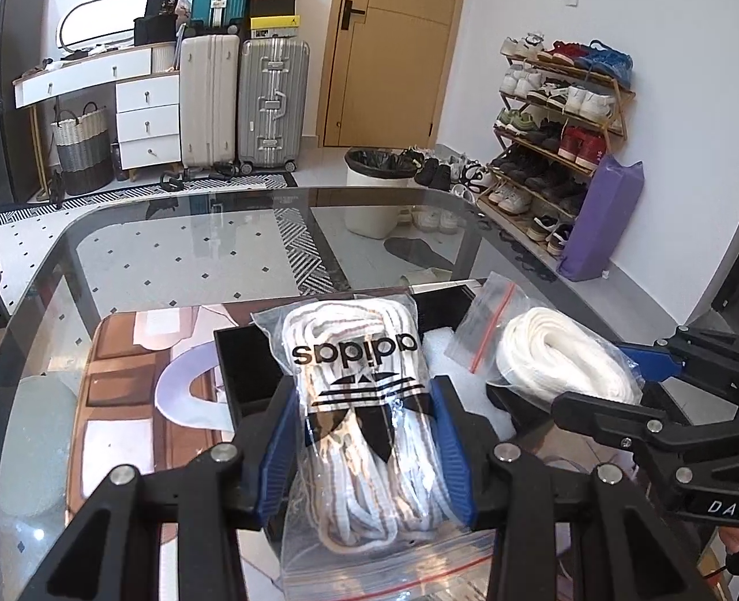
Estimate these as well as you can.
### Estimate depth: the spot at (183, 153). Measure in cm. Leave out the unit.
153

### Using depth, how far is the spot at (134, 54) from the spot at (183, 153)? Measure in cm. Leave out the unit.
62

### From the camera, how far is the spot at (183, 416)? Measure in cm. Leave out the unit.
21

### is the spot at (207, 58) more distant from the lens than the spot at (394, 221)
Yes

